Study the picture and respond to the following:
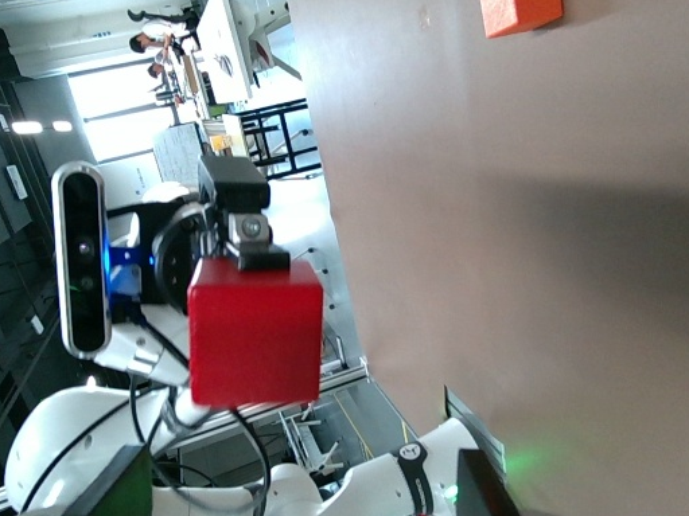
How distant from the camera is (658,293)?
1.447 feet

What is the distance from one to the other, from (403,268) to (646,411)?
0.56 metres

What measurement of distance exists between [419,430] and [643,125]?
37.39 inches

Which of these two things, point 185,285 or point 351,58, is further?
point 351,58

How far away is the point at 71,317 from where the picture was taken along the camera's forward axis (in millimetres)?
327

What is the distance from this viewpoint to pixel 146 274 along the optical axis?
35.5 centimetres

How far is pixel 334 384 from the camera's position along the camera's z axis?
1541mm

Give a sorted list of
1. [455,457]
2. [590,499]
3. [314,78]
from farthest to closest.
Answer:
[314,78]
[455,457]
[590,499]

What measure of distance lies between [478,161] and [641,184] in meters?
0.24

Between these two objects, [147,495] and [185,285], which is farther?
[185,285]

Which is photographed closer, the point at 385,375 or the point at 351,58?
the point at 351,58

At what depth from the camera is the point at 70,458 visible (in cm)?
54.2

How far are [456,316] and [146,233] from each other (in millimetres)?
587

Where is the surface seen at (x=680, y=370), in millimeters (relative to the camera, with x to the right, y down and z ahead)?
(288, 96, 440)

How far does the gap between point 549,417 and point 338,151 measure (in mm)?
736

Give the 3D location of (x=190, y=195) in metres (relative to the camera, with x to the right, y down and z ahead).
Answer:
(-0.106, -0.043, 0.359)

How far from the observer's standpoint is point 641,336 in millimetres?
473

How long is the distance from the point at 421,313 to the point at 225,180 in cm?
73.5

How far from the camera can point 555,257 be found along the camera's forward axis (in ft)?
1.83

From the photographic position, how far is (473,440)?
0.87m

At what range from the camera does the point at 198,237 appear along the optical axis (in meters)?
0.34

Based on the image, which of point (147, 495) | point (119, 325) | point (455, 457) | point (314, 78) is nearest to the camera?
point (147, 495)

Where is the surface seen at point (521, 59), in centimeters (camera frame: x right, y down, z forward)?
(17.6, -19.8, 52.1)
